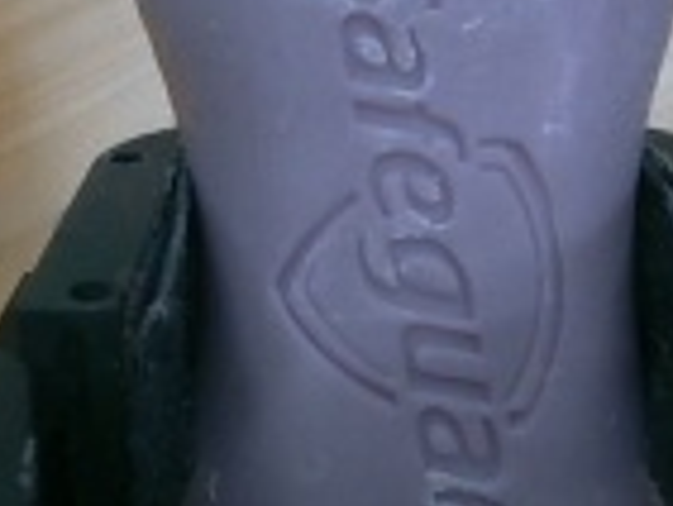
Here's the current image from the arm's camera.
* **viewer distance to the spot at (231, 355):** 8.7 centimeters
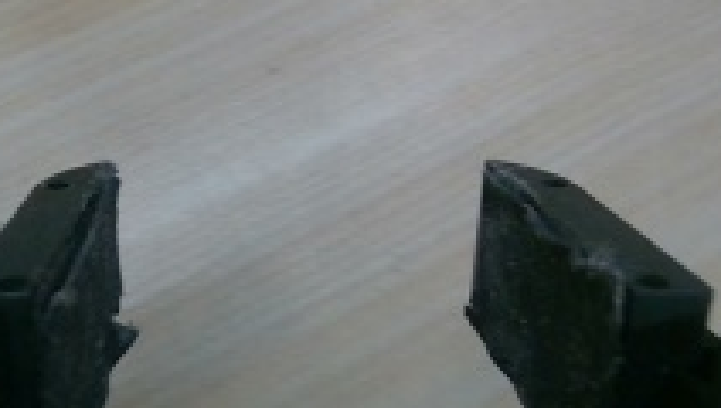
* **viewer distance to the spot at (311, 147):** 14.5 centimeters
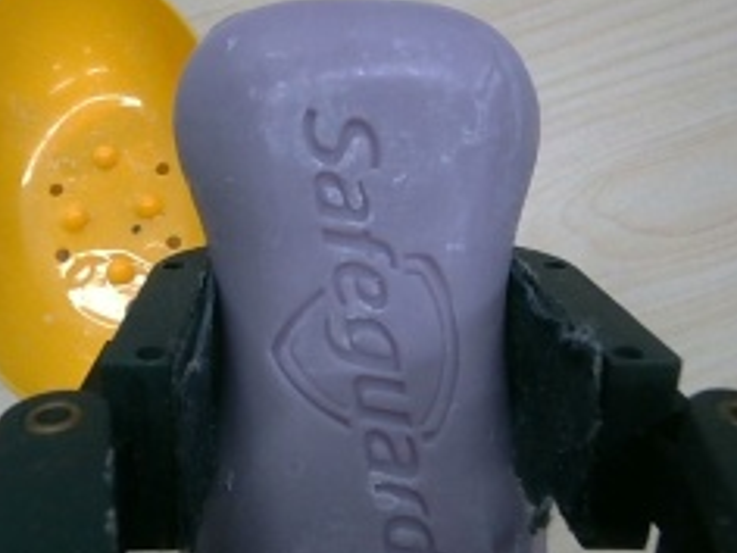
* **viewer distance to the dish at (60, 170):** 18.8 centimeters
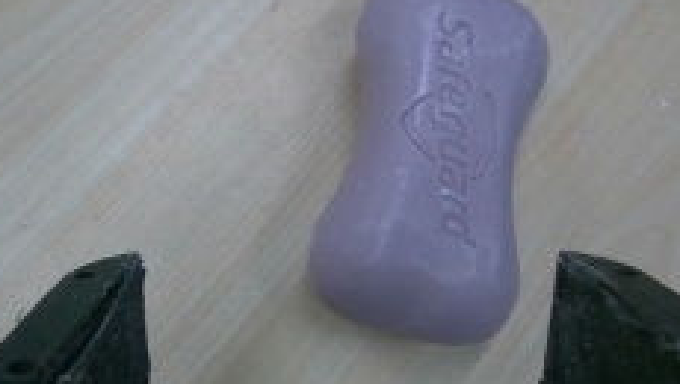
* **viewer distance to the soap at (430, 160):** 15.0 centimeters
